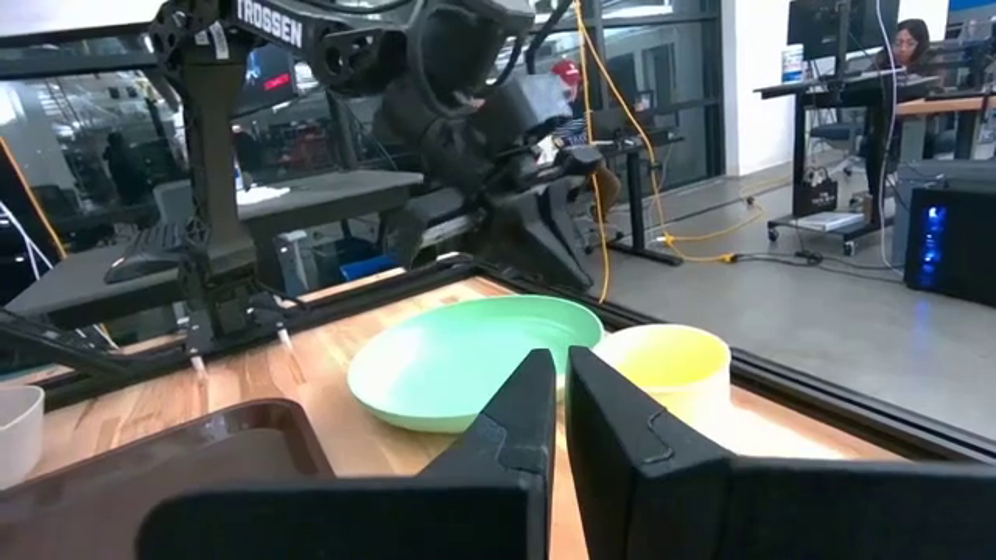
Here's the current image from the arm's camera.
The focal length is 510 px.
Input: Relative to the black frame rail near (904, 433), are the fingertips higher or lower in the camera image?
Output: Higher
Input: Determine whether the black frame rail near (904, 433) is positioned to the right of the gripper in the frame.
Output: Yes
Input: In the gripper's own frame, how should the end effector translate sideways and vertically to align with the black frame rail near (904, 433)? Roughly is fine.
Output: 26 cm to the right, 16 cm down
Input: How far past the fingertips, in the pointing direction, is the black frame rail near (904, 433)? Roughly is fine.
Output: 18 cm
